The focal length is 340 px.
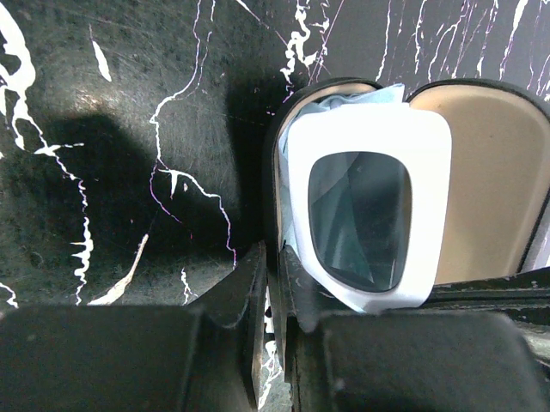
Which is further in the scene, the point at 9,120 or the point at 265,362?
the point at 265,362

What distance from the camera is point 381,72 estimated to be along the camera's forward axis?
16.2cm

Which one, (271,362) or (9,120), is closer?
(9,120)

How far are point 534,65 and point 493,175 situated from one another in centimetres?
20.1

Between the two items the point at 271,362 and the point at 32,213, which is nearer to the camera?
the point at 32,213

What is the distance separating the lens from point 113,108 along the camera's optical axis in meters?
0.099

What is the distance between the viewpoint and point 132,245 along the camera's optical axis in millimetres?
116

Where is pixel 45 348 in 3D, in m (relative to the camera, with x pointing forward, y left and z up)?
(0.031, 0.022, -0.013)

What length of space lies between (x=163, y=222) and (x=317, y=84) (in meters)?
0.077

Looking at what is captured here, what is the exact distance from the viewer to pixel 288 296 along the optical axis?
0.092m

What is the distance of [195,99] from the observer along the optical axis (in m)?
0.113

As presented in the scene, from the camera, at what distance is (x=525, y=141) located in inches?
4.92

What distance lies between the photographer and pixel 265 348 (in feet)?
0.592

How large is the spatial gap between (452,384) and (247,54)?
0.381ft

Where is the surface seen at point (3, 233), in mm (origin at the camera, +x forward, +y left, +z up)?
(93, 76, -7)

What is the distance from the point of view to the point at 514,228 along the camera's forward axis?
5.29 inches

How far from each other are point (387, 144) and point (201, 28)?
0.069m

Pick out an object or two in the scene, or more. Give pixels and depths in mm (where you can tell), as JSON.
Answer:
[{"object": "open black oblong glasses case", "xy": [490, 172]}, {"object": "rumpled light-blue cloth", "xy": [378, 96], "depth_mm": 120}, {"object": "sunglasses", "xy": [369, 215], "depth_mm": 109}]
